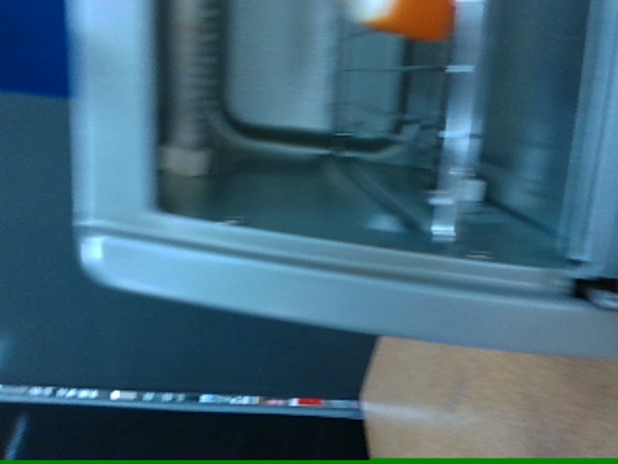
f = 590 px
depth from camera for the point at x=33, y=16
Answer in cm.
Approximately 21.3 centimeters
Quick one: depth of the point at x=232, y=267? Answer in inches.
Approximately 7.1 inches
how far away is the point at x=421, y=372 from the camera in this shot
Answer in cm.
Approximately 58.4 centimeters
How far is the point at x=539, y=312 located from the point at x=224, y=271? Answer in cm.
Approximately 9.6 centimeters
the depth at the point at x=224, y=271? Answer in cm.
Approximately 18.1 centimeters
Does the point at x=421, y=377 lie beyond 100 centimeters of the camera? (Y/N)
N
